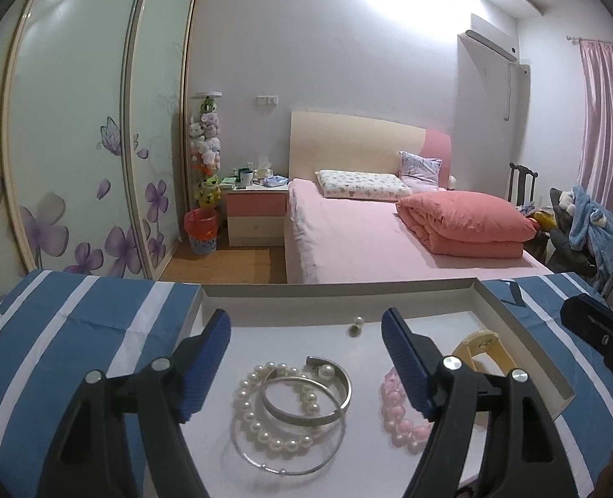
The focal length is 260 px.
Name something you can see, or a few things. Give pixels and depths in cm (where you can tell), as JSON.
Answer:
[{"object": "yellow watch", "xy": [484, 346], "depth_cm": 18.2}, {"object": "silver cuff", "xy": [343, 393], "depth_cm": 17.1}, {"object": "white shallow tray", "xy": [528, 344]}, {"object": "pearl bracelet", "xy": [250, 418]}, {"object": "thin silver hoop bangle", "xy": [266, 462]}, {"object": "pink bed", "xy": [370, 244], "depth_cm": 112.7}]

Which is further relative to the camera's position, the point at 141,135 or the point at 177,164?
the point at 177,164

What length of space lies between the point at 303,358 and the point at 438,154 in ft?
7.734

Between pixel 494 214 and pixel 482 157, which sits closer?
pixel 494 214

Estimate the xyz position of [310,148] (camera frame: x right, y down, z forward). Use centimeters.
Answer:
(2.8, -79.7, 191.9)

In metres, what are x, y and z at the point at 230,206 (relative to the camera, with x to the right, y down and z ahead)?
(-0.552, -0.312, 1.788)

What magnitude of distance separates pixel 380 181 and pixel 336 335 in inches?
69.02

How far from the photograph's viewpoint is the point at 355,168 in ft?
6.581

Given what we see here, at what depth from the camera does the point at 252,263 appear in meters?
1.747

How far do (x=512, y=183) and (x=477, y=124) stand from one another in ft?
2.309

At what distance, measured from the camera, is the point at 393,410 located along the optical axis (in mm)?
152

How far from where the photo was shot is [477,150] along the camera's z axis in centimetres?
209.1

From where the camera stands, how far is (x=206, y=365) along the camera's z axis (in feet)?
0.259

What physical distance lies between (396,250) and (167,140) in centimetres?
166.1

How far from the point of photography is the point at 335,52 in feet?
5.348

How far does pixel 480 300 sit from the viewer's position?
0.852 ft

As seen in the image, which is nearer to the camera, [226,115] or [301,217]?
[301,217]

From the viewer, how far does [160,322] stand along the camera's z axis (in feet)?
0.736
